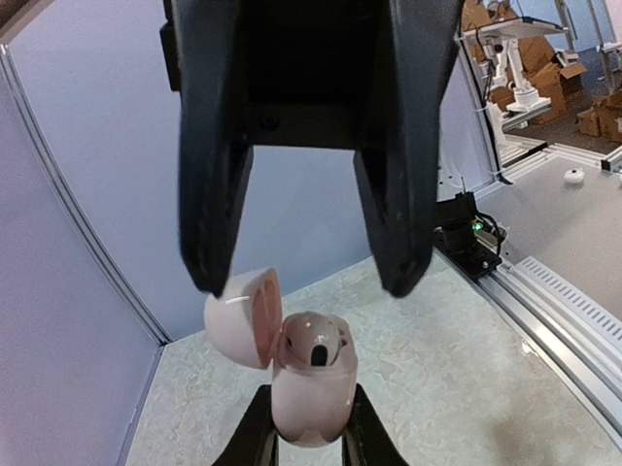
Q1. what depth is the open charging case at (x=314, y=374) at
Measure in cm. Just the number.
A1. 6.5

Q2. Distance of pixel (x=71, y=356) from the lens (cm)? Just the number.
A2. 51.2

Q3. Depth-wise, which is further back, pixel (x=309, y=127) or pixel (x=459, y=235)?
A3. pixel (x=459, y=235)

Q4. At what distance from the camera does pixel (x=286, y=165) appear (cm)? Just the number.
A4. 73.5

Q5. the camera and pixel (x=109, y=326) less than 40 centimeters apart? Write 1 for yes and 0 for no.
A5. 0

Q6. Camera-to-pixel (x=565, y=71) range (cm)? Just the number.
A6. 286.6

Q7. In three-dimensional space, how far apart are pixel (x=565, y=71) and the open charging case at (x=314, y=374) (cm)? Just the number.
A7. 463.0

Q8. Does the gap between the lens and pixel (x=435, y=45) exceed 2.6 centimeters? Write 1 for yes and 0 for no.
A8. 1

